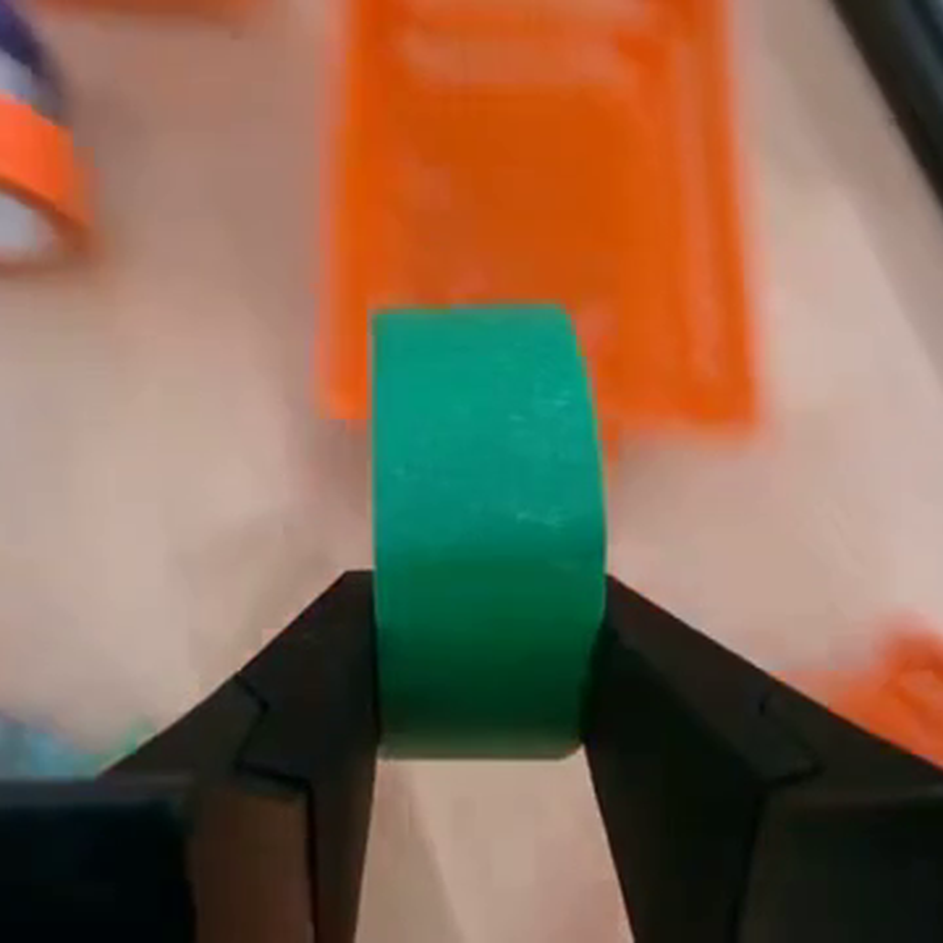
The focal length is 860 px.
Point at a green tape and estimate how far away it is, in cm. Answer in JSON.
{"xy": [480, 527], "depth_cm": 9.0}
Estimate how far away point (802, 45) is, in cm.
31.1
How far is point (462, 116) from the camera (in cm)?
29.5
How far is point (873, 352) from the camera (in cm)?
28.4
